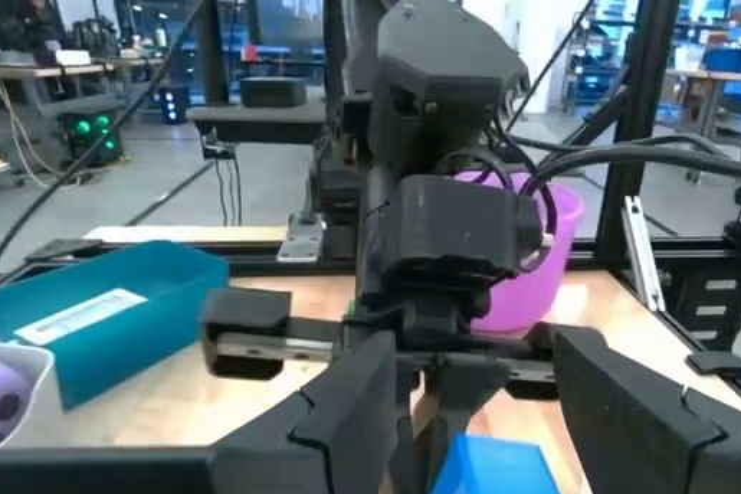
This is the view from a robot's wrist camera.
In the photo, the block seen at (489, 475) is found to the right of the gripper.
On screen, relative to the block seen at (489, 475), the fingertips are higher.
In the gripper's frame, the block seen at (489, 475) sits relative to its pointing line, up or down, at 0.062 meters down.
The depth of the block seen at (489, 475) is 0.153 meters.
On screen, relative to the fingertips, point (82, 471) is lower.
